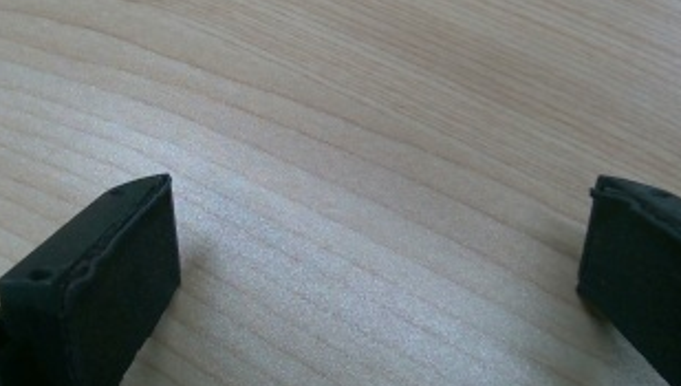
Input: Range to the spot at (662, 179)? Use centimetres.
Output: 11.5
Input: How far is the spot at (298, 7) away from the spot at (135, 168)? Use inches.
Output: 2.5
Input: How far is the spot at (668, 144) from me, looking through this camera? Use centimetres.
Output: 11.8
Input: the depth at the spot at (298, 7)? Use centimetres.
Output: 13.5
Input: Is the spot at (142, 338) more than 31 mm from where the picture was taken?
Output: Yes.
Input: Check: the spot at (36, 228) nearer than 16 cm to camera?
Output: Yes.
